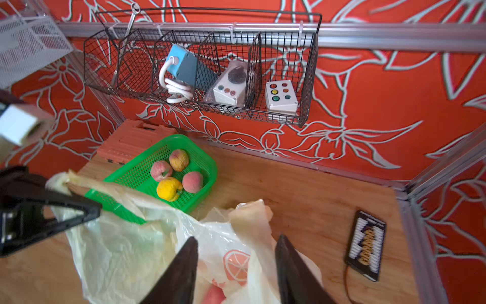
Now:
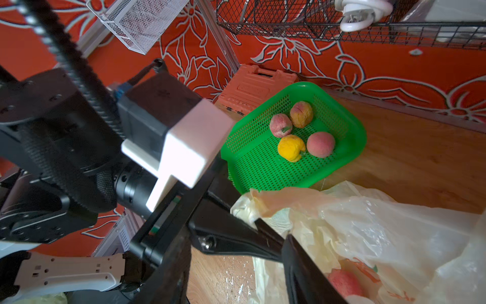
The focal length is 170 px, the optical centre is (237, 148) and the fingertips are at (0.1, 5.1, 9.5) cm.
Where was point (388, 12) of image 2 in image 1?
[190, 96]
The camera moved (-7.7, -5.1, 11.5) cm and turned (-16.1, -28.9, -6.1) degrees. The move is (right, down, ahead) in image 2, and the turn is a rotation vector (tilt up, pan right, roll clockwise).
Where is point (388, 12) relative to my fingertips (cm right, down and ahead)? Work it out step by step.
Match in image 1: (190, 96)
Lens distortion: small
Corrected for the turn = (190, 96) rotated by (16.1, 28.9, 6.1) degrees = (287, 36)
Shift in x = 287 - 388 = -101 px
Pixels from centre = 287 - 237 = 50 px
Depth = (focal length * move right - pixels from centre * move ahead) / shift = (170 * (-7.7) - 50 * 11.5) / (-101) = (-1309 - 575) / (-101) = -1884 / (-101) = 18.7 cm
Right of the camera ≈ 16.6 cm
Down from the camera ≈ -14.0 cm
From the fingertips = (right, down, depth) - fingertips = (16.6, -14.0, 18.7) - (0.1, 5.1, 9.5) = (16.5, -19.1, 9.2) cm
Between the fingers? no
